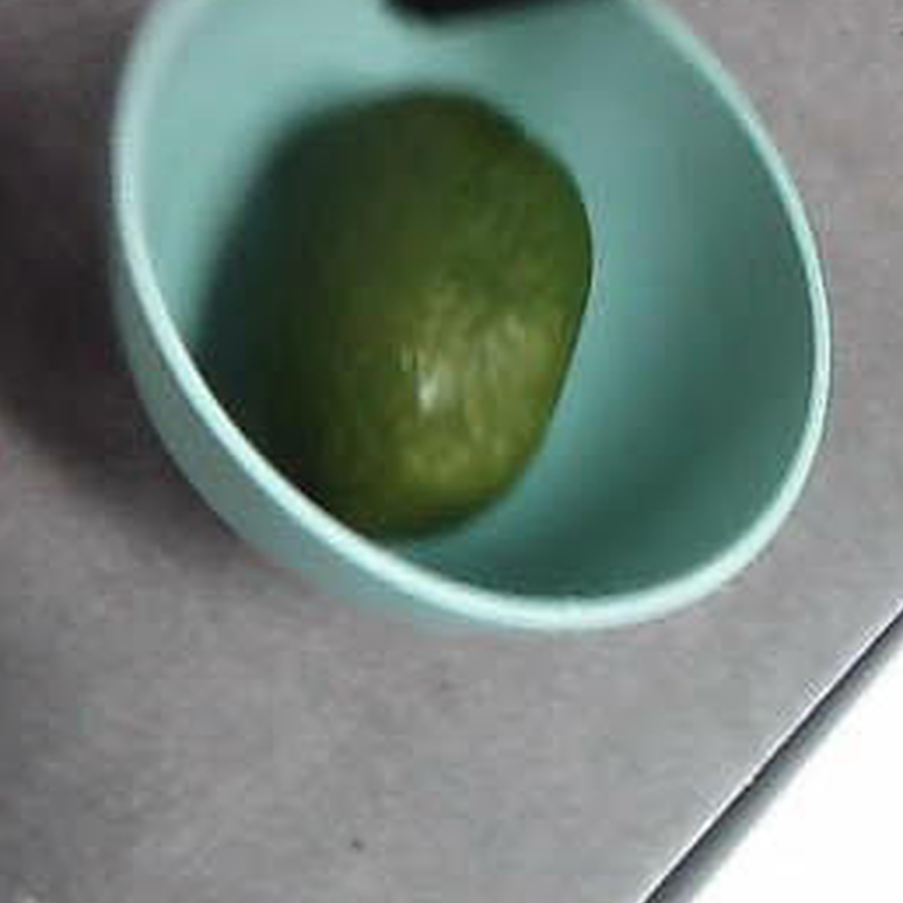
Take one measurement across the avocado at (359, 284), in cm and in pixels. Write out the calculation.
Real size ≈ 6.4 cm
Edges: (234, 222), (563, 386)
Size in pixels = √((563 − 234)² + (386 − 222)²) = 368 px
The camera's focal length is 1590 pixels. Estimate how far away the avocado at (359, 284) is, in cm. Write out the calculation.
Depth = focal length × real size ÷ size in pixels = 1590 × 6.4 ÷ 368 = 27.7 cm
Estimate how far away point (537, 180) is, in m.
0.28
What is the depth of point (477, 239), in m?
0.27
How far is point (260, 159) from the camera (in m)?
0.28
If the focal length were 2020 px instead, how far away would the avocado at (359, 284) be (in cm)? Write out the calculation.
Depth = focal length × real size ÷ size in pixels = 2020 × 6.4 ÷ 368 = 35.1 cm
